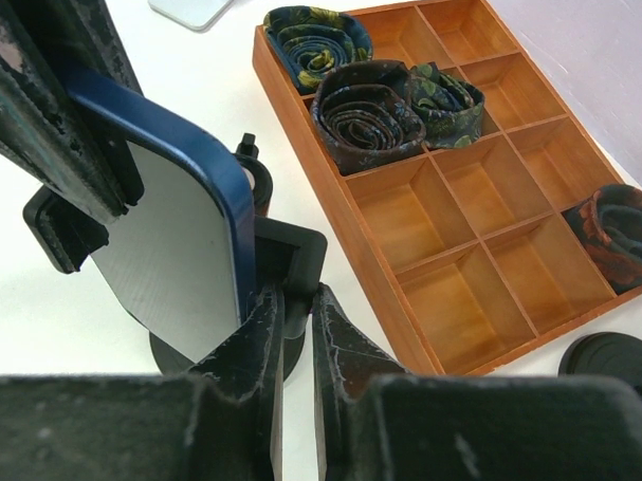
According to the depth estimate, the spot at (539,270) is 417 millimeters from the camera.
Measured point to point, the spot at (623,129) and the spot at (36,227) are 560 millimeters apart.
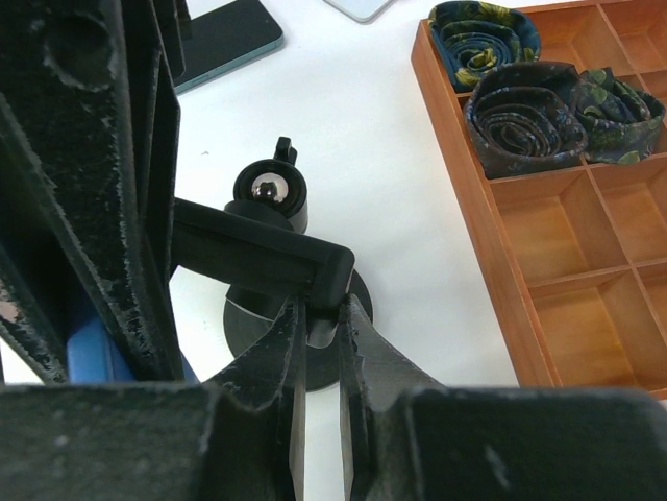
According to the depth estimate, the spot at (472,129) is 335 millimeters from the camera.
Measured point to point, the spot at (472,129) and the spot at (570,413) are 329 millimeters apart.
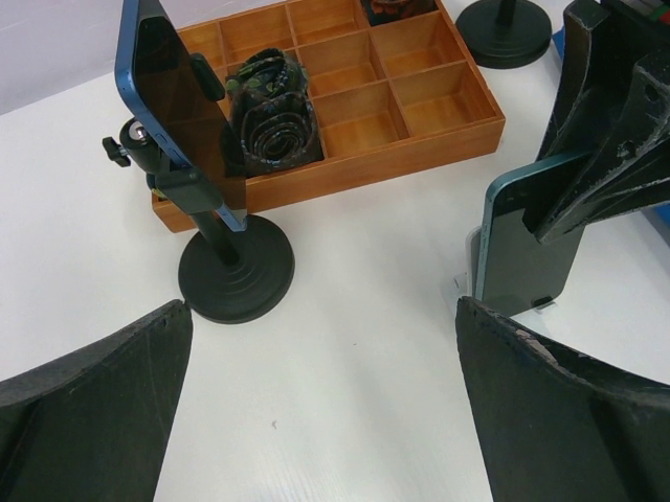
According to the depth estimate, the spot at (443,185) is 457 millimeters from the camera.
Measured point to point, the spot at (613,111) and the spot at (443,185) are 232 millimeters apart.
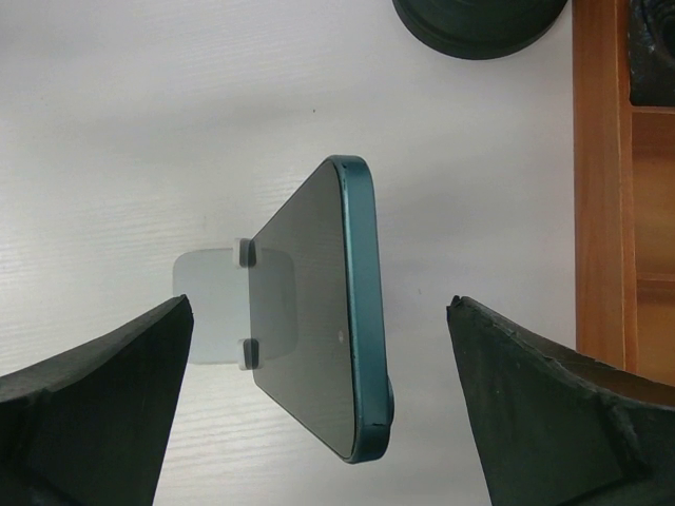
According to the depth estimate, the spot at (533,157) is 279 millimeters from the camera.
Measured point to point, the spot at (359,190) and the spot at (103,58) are 285 millimeters apart.
